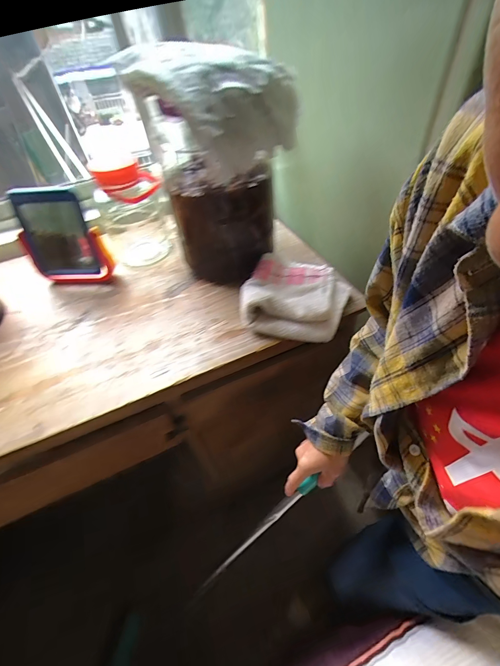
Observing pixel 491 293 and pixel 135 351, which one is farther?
pixel 135 351

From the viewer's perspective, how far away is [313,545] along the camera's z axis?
3.420ft

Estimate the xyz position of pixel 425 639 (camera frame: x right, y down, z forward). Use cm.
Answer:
(27.3, 47.7, 47.0)

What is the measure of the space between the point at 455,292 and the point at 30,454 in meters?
0.61

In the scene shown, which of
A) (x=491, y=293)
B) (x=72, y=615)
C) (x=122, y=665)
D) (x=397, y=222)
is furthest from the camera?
(x=72, y=615)

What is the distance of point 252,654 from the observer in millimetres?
825

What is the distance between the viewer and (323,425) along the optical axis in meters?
0.45

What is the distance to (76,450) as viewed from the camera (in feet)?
1.64

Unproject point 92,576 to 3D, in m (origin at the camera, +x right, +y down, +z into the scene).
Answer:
(-0.562, 0.873, 1.085)

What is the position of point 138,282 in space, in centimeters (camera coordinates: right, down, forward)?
(-26.0, -11.8, 70.6)

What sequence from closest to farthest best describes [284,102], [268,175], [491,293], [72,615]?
[491,293]
[284,102]
[268,175]
[72,615]

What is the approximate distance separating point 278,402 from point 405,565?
1.188 feet

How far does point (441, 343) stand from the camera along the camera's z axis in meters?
0.23

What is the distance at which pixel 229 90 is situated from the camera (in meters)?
0.42

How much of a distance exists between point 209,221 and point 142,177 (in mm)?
221

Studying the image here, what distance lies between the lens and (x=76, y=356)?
55.5 cm

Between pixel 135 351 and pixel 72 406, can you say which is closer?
pixel 72 406

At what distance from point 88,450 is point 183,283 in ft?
1.24

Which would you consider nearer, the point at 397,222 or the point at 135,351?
the point at 397,222

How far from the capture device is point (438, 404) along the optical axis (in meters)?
0.26

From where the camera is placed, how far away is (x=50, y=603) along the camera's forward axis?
101.7cm

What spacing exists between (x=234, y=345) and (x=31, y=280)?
1.868 ft

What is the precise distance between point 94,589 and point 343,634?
0.91 meters
